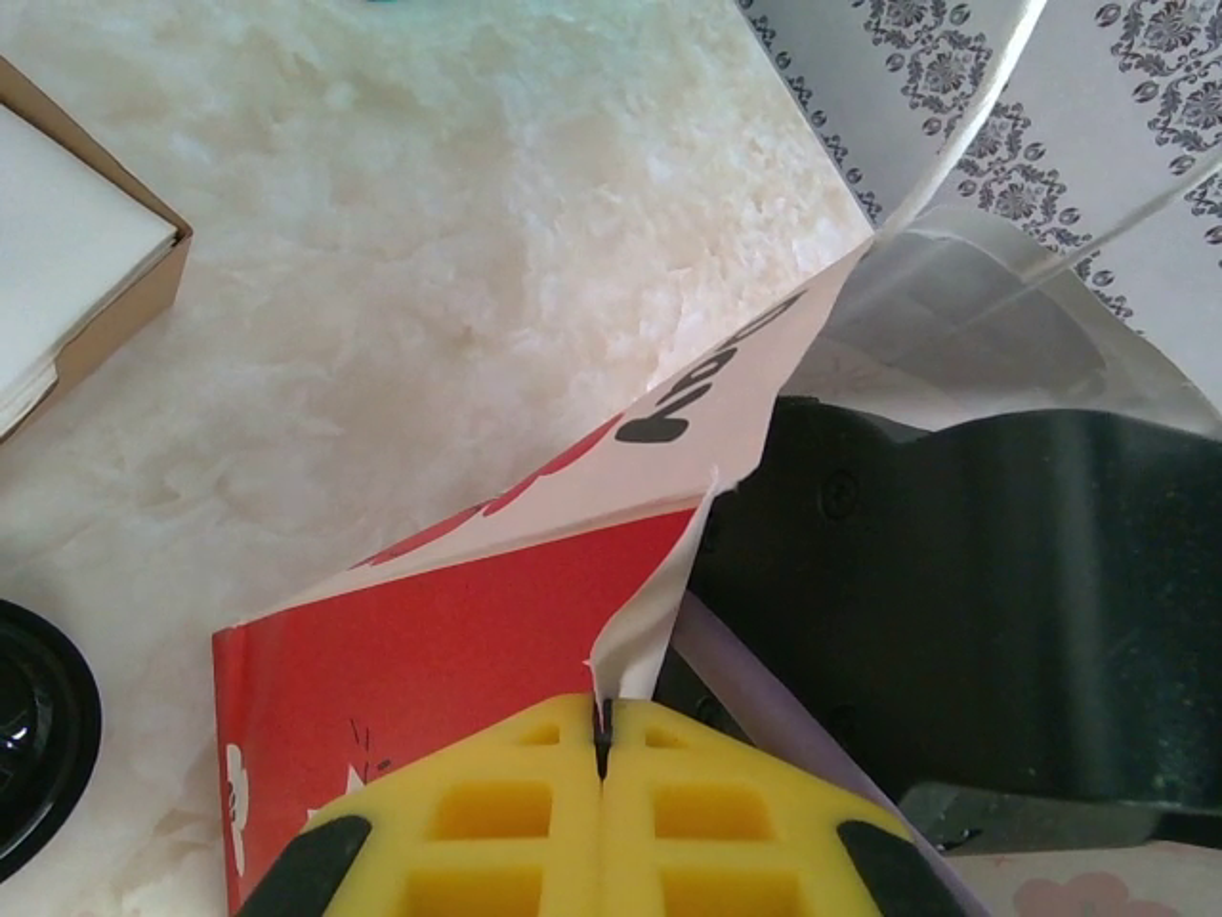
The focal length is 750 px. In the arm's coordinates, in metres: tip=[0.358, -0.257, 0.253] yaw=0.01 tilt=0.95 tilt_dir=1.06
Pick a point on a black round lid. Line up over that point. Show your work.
Black round lid: at (48, 688)
Where the gripper would land: (237, 722)
Error right in the picture ≈ -0.060 m
Error up in the picture ≈ 0.010 m
Picture right, in the arm's axes = (cos(yaw), sin(yaw)) = (cos(0.01), sin(0.01)) = (1.000, 0.010)
Picture up, in the arm's axes = (-sin(yaw), cos(yaw)) = (-0.010, 1.000)
Move = error right × picture right + error up × picture up = -0.060 × (1.000, 0.010) + 0.010 × (-0.010, 1.000) = (-0.060, 0.009) m
Goal = tip + move = (0.358, -0.257) + (-0.060, 0.009) = (0.298, -0.248) m
Distance to move = √((-0.060)² + 0.009²) = 0.061 m
Lined up to begin with (within 0.02 m)? 0.061 ≥ 0.02, so no
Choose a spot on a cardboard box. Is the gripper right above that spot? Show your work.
Cardboard box: at (155, 291)
Where the gripper would land: (237, 722)
Error right in the picture ≈ -0.057 m
Error up in the picture ≈ 0.148 m
Picture right, in the arm's axes = (cos(yaw), sin(yaw)) = (cos(0.01), sin(0.01)) = (1.000, 0.010)
Picture up, in the arm's axes = (-sin(yaw), cos(yaw)) = (-0.010, 1.000)
Move = error right × picture right + error up × picture up = -0.057 × (1.000, 0.010) + 0.148 × (-0.010, 1.000) = (-0.058, 0.147) m
Goal = tip + move = (0.358, -0.257) + (-0.058, 0.147) = (0.300, -0.110) m
Distance to move = √((-0.058)² + 0.147²) = 0.158 m
Lined up (within 0.02 m)? 0.158 ≥ 0.02, so no
